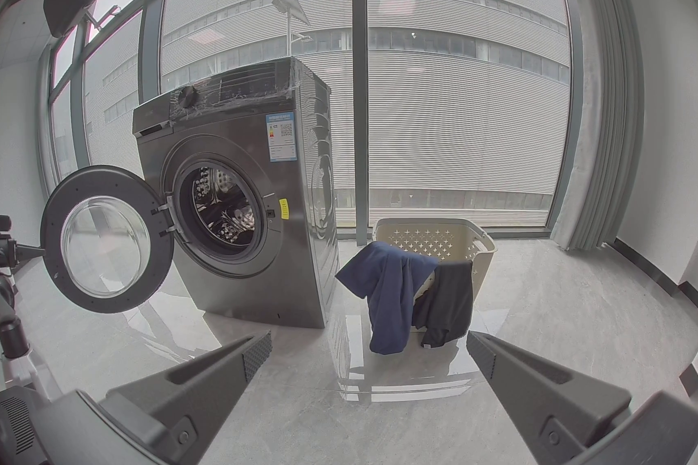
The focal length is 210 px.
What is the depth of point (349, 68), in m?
0.973
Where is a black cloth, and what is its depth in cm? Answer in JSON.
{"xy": [443, 308], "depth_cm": 58.2}
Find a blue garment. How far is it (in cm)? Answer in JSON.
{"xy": [383, 273], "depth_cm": 54.9}
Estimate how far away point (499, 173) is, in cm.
123.7
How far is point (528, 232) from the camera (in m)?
1.326
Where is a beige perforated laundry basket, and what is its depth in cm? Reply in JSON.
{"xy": [446, 239], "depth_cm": 80.5}
